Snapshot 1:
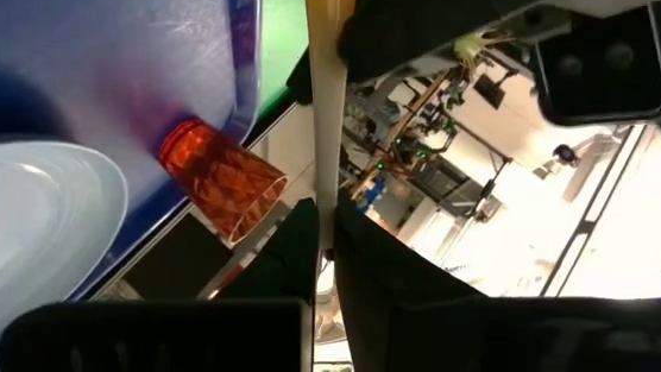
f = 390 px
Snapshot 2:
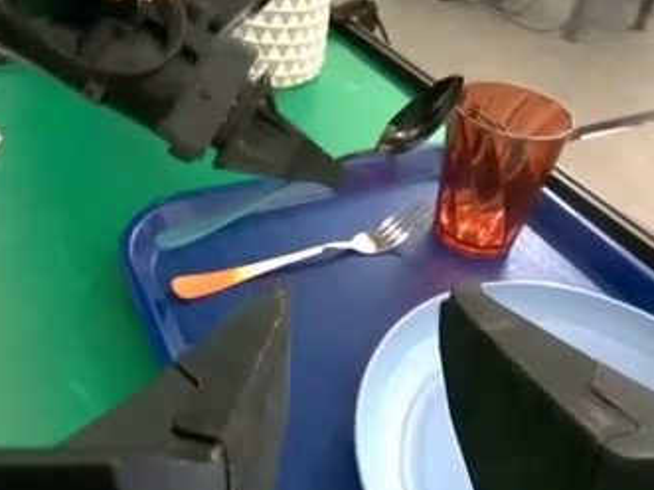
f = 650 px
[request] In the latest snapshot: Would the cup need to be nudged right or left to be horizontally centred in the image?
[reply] Left
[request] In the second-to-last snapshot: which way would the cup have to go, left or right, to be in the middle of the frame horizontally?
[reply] Right
